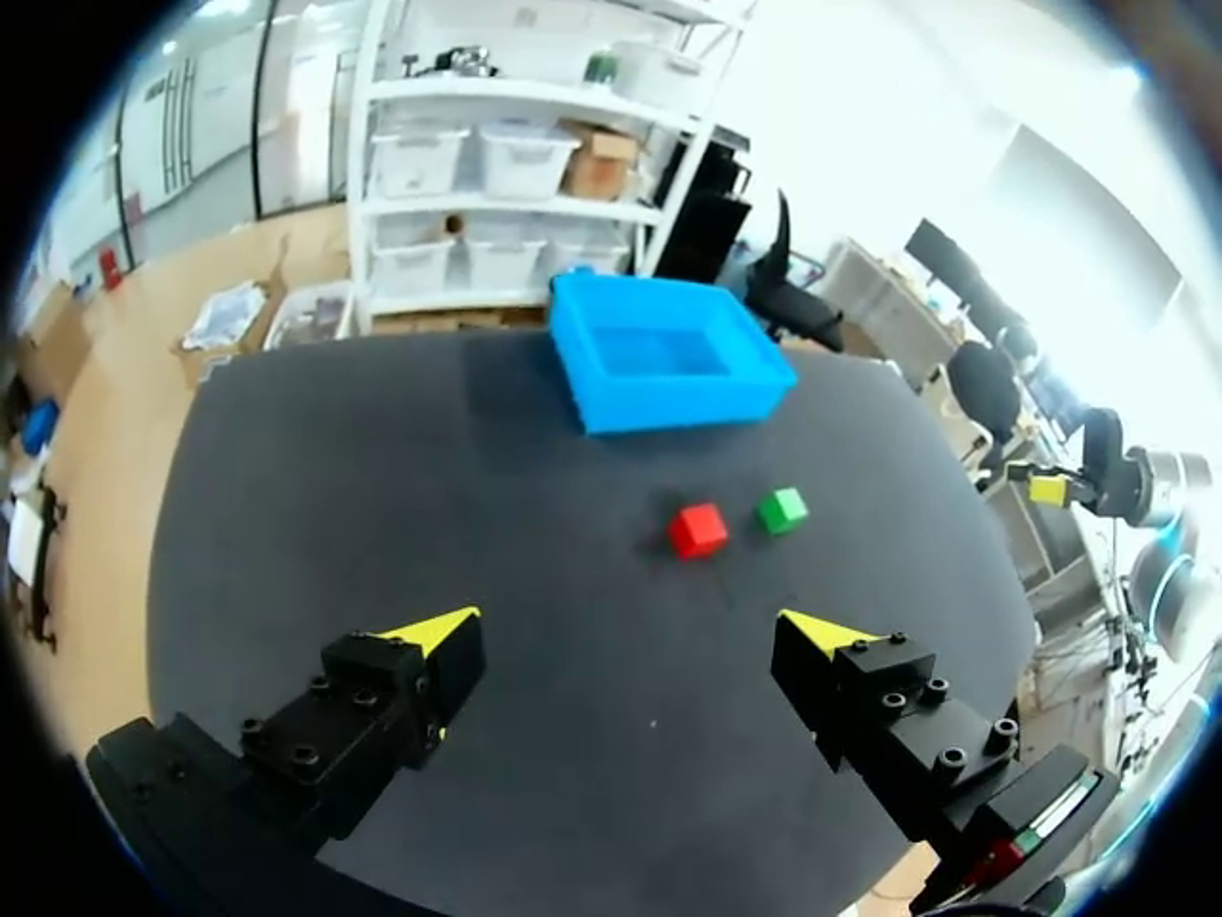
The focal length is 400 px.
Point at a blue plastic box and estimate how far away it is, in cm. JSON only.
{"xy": [659, 354], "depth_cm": 45.6}
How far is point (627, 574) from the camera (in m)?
0.290
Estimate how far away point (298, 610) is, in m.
0.187
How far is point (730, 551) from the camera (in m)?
0.331
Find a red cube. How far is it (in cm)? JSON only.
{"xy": [697, 530], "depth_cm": 29.9}
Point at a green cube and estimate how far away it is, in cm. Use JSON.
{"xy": [783, 511], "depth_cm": 34.1}
